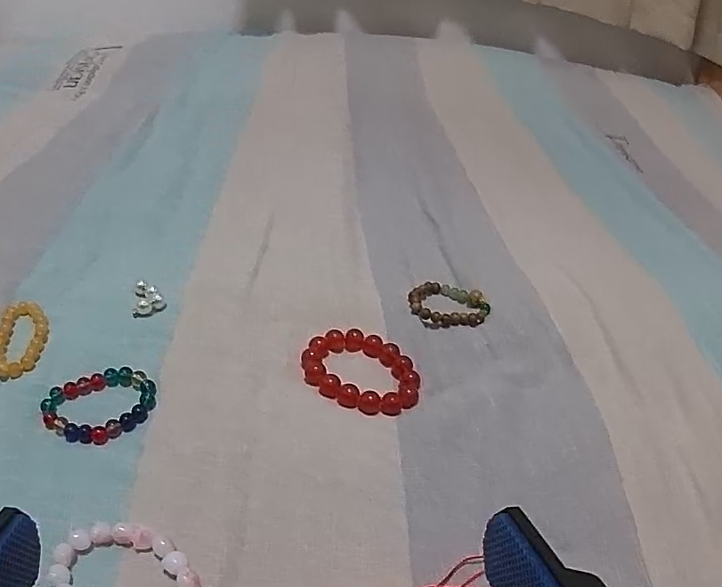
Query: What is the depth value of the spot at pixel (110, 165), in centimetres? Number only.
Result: 60.1
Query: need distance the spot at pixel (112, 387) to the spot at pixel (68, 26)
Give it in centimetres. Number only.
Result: 119.4
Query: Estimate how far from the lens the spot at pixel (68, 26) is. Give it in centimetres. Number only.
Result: 109.3
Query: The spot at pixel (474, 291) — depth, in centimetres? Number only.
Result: 42.6
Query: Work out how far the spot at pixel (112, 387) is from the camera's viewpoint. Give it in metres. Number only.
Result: 0.315
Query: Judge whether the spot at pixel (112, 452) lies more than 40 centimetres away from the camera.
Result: no
